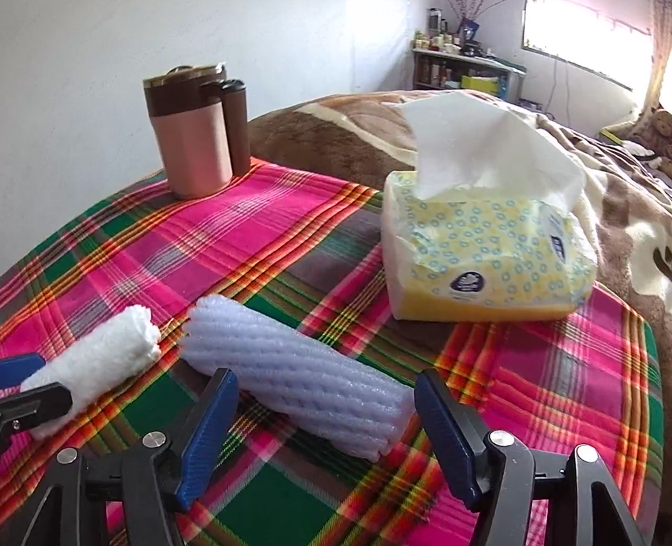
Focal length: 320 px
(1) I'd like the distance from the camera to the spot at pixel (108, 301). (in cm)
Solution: 18.6 cm
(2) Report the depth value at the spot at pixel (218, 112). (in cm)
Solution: 26.2 cm
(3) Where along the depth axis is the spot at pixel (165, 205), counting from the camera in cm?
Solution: 29.1 cm
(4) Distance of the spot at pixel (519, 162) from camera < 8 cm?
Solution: No
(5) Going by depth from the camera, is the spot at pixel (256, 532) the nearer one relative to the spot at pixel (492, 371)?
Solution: Yes
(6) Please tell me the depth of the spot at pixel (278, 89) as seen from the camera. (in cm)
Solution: 128.4 cm
